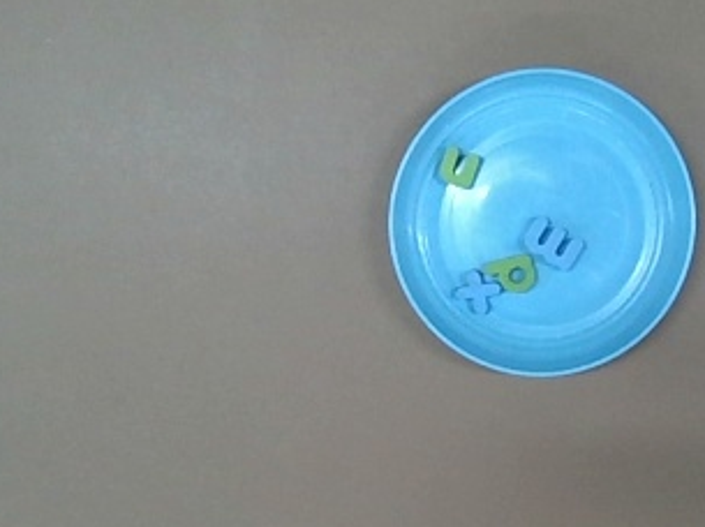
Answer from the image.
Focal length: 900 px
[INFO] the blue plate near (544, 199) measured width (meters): 0.199
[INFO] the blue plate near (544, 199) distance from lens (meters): 0.601
